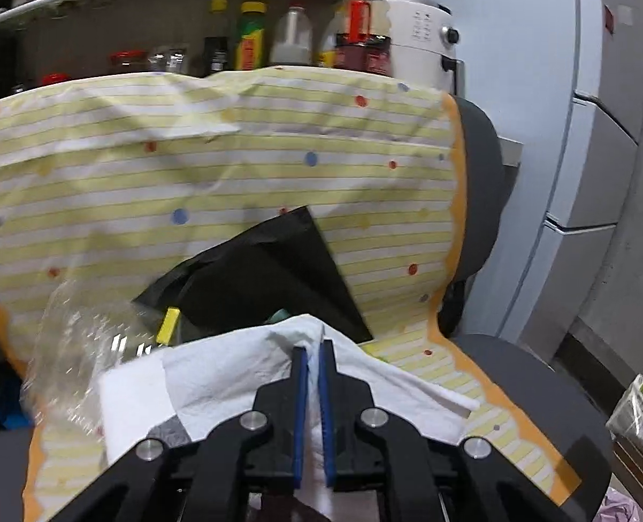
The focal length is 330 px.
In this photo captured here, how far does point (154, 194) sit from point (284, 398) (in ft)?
0.796

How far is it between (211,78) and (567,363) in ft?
4.601

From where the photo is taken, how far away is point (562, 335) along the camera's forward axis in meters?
0.906

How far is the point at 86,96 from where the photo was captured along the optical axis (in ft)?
0.736

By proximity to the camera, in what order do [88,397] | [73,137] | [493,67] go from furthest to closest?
[493,67] → [73,137] → [88,397]

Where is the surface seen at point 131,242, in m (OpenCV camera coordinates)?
(-0.171, -0.019, 0.263)

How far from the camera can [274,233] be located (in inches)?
10.36

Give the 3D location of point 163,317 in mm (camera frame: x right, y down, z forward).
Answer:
(-143, 51, 272)

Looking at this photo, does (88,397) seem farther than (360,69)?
No

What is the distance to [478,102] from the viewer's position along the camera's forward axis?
65.3 cm

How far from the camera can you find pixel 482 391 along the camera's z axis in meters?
0.370

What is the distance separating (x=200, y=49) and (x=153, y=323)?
0.616m

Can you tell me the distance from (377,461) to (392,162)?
13.26 inches

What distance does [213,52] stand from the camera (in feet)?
1.884

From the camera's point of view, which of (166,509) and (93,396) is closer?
(166,509)

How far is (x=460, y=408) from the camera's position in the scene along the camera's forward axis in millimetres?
149

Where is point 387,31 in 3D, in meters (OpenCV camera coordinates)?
(0.131, -0.449, 0.522)

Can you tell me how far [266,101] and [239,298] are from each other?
18.3 cm

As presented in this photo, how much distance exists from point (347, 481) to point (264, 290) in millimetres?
213

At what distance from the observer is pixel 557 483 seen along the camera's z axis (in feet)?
0.756

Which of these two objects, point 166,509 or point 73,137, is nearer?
point 166,509

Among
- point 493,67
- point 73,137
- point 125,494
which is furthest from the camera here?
point 493,67

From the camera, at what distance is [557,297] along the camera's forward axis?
662 millimetres
